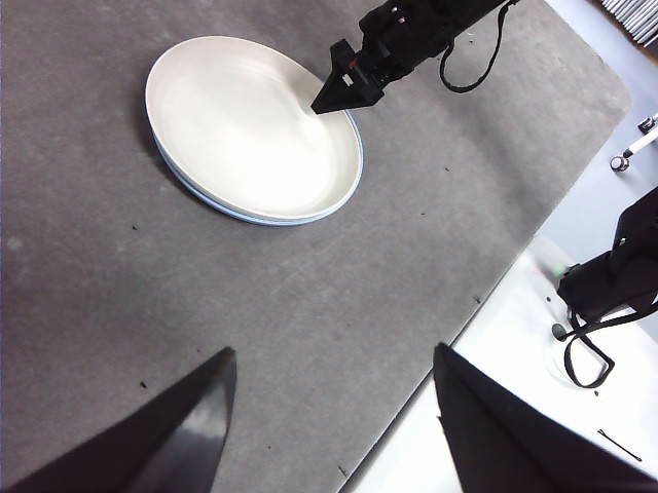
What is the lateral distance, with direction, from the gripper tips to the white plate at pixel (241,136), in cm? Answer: 9.2 cm to the left
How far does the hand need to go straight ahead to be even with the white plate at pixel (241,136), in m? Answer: 0.351 m
